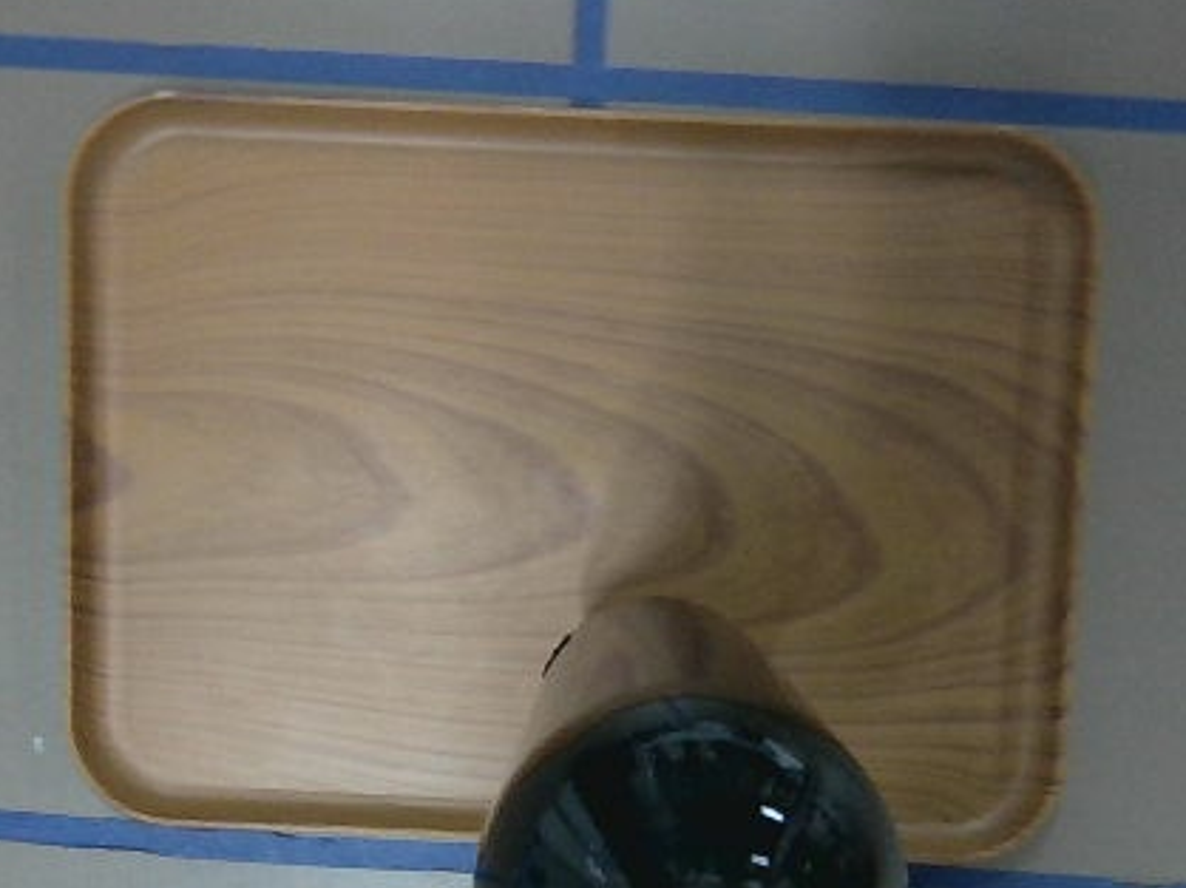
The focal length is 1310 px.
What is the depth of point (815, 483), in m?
0.40
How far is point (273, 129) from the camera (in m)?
0.40
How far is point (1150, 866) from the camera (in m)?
0.42
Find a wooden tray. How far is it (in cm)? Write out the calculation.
Location: (432, 381)
Edges: (72, 453), (1075, 497)
Size in pixels = √((1075 - 72)² + (497 - 453)²) = 1004 px
True size ≈ 31.0 cm
Distance from the camera = focal length · true size / size in pixels = 1310 · 31.0 / 1004 = 40.4 cm
